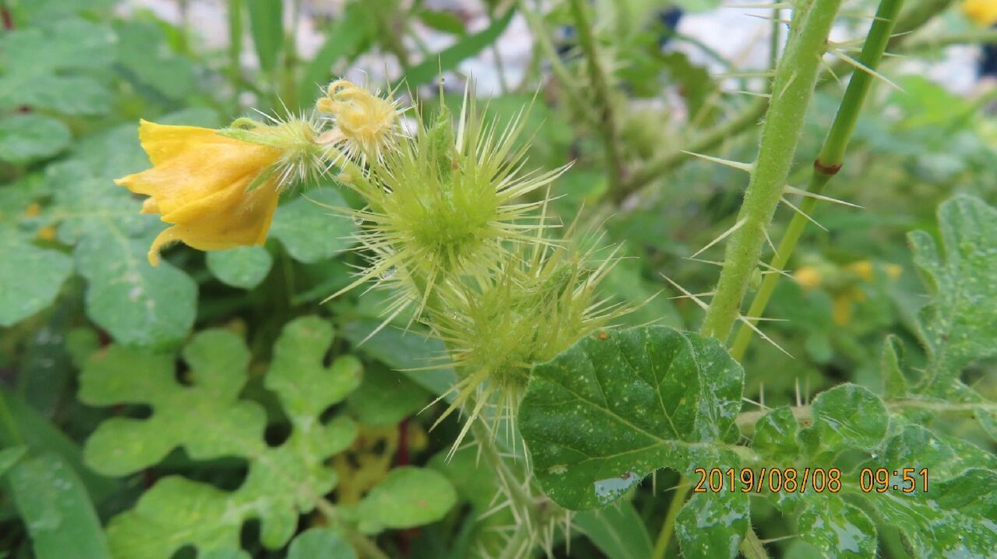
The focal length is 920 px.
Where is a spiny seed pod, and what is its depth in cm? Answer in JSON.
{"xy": [447, 203], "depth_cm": 11.1}
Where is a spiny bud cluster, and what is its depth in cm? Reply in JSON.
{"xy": [467, 243], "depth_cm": 11.4}
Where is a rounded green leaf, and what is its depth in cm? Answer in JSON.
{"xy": [628, 412], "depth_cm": 10.6}
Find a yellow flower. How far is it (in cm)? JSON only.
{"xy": [204, 186], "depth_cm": 10.9}
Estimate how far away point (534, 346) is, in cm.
11.4
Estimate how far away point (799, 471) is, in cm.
10.8
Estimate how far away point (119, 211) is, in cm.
16.9
